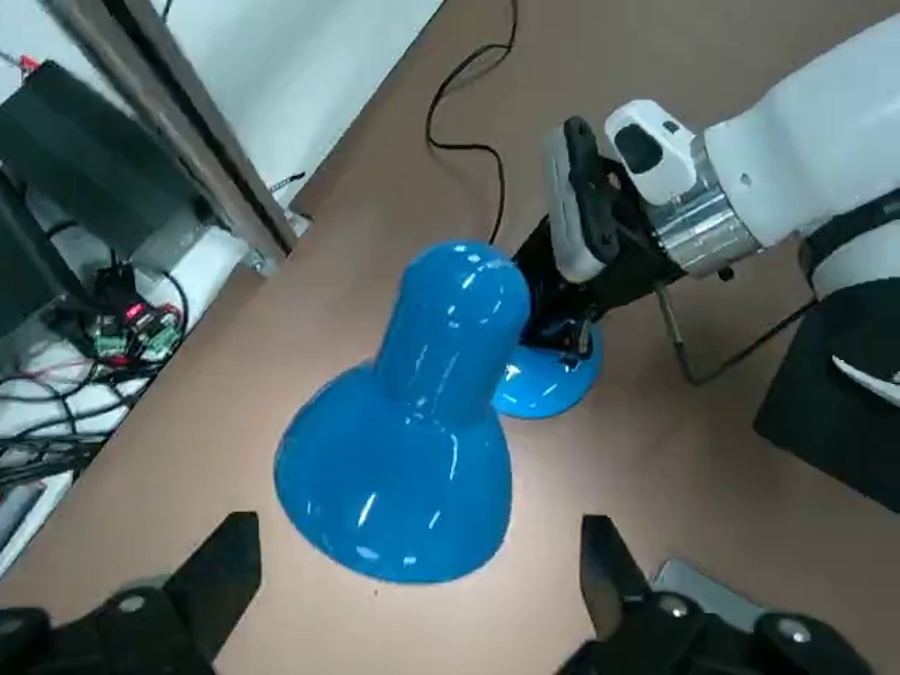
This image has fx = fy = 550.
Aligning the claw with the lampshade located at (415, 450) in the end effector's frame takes 7mm to the left and 2mm up.
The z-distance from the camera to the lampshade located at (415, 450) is 213mm.
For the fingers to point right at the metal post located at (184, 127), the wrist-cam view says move up.
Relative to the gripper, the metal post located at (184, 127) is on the left.
